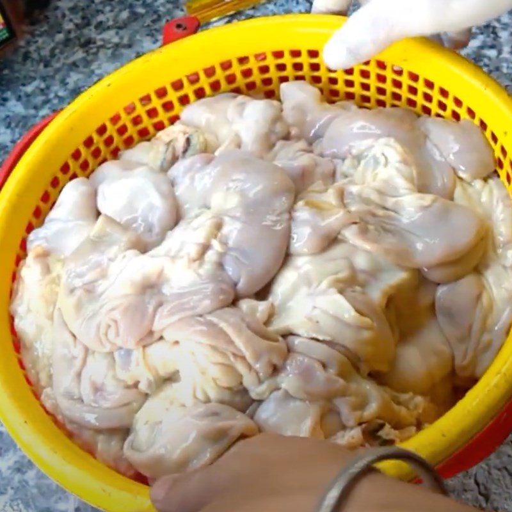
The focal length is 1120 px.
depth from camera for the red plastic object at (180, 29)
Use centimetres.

95.3 centimetres.

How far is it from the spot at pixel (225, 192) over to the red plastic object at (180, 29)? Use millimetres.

197 millimetres.

